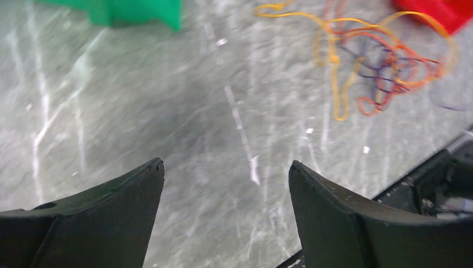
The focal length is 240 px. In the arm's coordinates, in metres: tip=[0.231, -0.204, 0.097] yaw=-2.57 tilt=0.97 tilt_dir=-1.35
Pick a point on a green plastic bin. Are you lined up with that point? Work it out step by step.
Green plastic bin: at (135, 11)
Spot straight below the gripper: (189, 153)
Error right in the picture: about -0.051 m
Error up in the picture: about 0.106 m
Picture right, in the arm's axes = (cos(yaw), sin(yaw)) = (cos(-2.57), sin(-2.57)) = (-0.841, -0.541)
Picture up, in the arm's axes = (-sin(yaw), cos(yaw)) = (0.541, -0.841)
Move = error right * picture right + error up * picture up = -0.051 * (-0.841, -0.541) + 0.106 * (0.541, -0.841) = (0.100, -0.062) m
New position = tip + move = (0.231, -0.204) + (0.100, -0.062) = (0.331, -0.266) m
Length of the move = sqrt(0.100^2 + (-0.062)^2) = 0.118 m
Lined up (within 0.02 m)? 0.118 >= 0.02, so no
